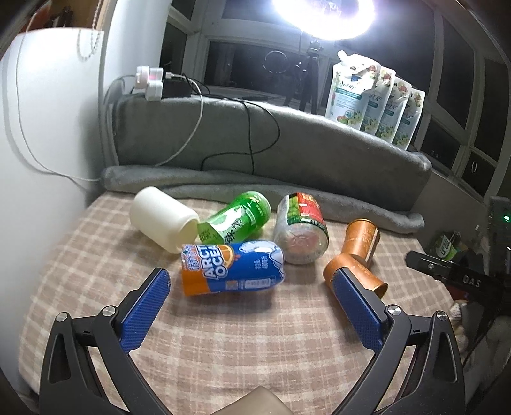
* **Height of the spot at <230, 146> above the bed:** 4.1 inches
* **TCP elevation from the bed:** 4.8 inches
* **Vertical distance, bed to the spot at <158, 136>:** 4.4 inches
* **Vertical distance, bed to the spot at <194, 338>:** 0.0 inches
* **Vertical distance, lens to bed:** 8.9 inches
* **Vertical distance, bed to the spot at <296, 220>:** 3.0 inches
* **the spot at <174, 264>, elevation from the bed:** 0.0 inches
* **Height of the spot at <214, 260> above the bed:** 2.2 inches
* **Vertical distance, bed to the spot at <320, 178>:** 2.9 inches
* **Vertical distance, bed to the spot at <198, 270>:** 2.1 inches
